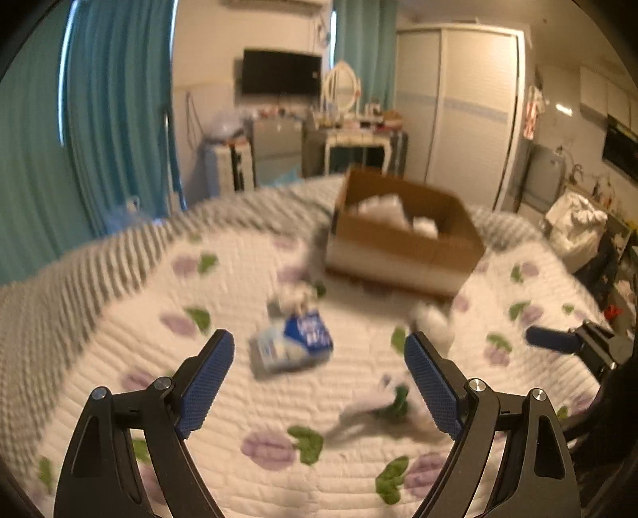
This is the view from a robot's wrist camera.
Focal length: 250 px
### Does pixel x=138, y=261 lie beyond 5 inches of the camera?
yes

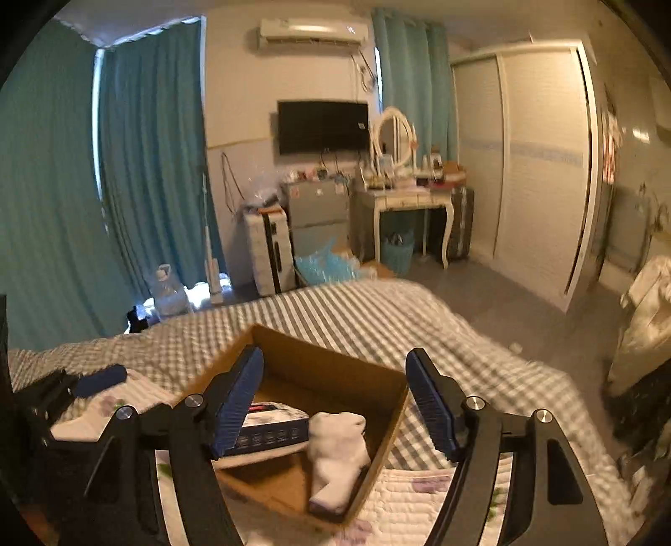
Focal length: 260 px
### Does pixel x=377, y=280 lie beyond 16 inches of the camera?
yes

